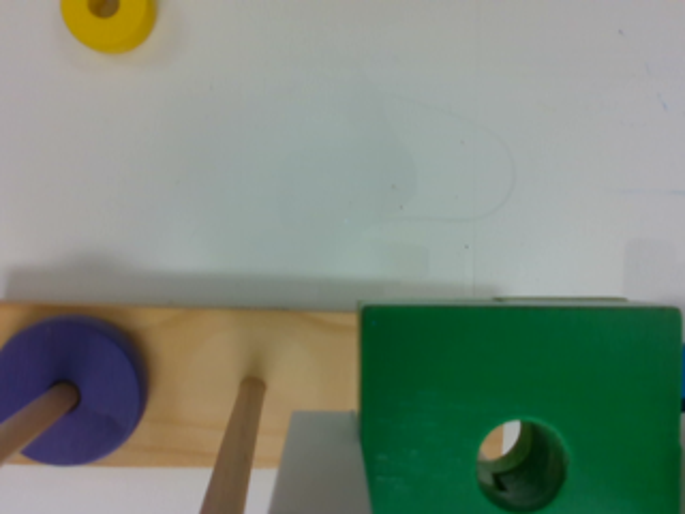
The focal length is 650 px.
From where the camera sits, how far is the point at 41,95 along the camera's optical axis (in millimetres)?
359

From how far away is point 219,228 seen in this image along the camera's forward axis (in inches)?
14.45

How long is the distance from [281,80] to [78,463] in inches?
8.97

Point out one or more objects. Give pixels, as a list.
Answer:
- green block [525,407]

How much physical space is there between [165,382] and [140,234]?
8.2 centimetres

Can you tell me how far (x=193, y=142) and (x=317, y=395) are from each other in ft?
0.507

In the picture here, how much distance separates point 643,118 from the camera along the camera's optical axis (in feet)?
1.238

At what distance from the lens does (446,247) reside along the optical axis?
1.228 feet

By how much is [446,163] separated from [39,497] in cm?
29.5

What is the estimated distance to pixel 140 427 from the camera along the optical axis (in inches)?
13.82

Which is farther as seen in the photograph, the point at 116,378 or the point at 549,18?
the point at 549,18

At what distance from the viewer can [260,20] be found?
363 mm

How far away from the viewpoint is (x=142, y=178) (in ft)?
1.193

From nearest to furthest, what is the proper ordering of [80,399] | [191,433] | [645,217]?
[80,399]
[191,433]
[645,217]

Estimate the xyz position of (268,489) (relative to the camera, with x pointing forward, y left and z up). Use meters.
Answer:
(0.377, 0.043, -0.133)

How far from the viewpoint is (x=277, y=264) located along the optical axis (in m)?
0.370

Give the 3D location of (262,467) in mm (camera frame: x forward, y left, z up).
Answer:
(359, 44, -115)

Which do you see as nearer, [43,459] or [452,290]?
[43,459]
